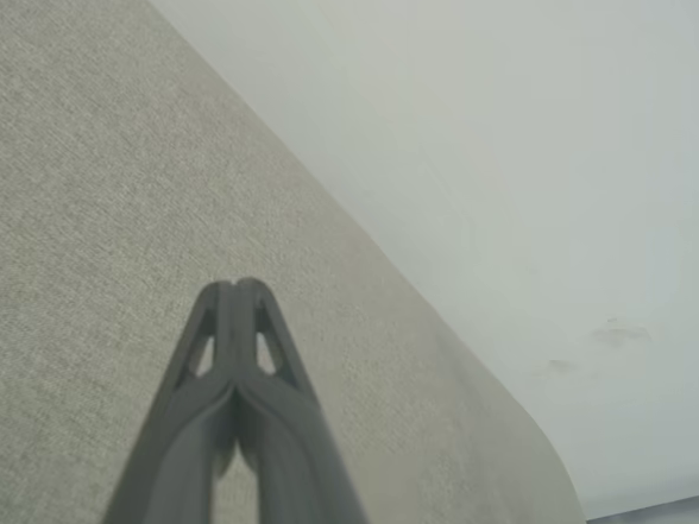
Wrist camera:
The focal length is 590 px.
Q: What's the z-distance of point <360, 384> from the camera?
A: 0.364 meters.
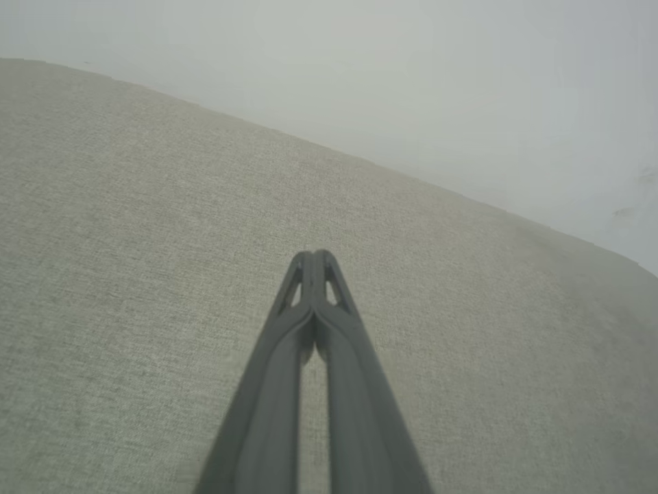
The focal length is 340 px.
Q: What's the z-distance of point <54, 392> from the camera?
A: 0.162 meters.
